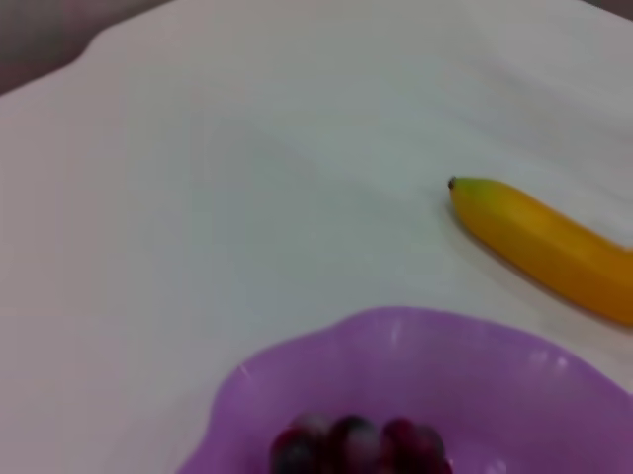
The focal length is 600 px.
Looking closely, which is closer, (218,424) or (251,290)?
(218,424)

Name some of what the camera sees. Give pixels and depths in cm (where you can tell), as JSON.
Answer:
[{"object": "grape", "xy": [355, 443]}, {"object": "plate", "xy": [475, 375], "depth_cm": 27.1}]

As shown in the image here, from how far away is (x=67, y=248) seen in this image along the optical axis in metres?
0.346

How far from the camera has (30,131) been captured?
0.414 metres

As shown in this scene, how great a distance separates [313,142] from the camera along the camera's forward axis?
431mm

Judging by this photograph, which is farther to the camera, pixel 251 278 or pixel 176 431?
pixel 251 278

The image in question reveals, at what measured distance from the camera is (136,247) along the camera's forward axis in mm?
351

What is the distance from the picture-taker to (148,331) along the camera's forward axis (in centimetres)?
31.2

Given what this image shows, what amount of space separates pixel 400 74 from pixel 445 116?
62mm

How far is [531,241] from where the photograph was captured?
34.7 cm

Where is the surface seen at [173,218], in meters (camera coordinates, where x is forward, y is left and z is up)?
(0.369, 0.083, 0.013)

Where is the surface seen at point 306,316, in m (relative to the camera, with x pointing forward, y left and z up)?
(0.327, 0.002, -0.042)

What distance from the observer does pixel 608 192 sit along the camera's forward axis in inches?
16.43

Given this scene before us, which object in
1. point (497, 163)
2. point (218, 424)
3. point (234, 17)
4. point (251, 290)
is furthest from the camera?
point (234, 17)

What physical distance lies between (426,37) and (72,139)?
0.319 m

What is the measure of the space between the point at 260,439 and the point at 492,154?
0.278 m

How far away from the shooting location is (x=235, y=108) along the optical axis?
45.2 cm

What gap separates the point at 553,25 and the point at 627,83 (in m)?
0.101
